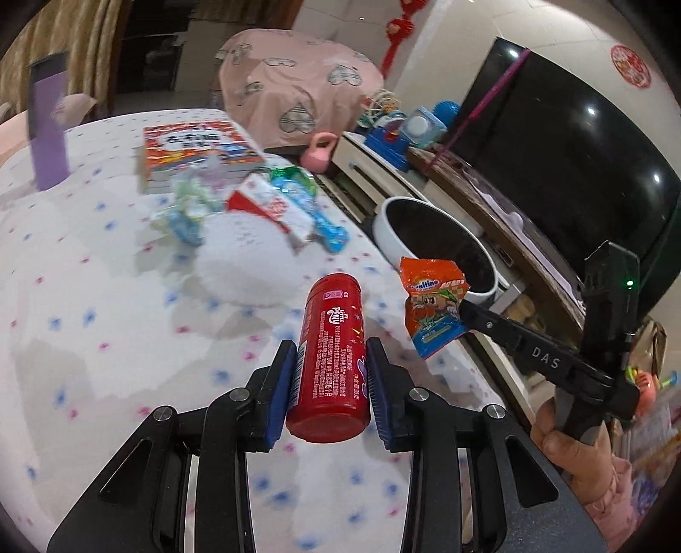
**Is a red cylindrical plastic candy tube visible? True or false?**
true

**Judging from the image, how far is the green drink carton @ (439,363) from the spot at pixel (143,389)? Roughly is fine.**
The camera can't see the green drink carton from here.

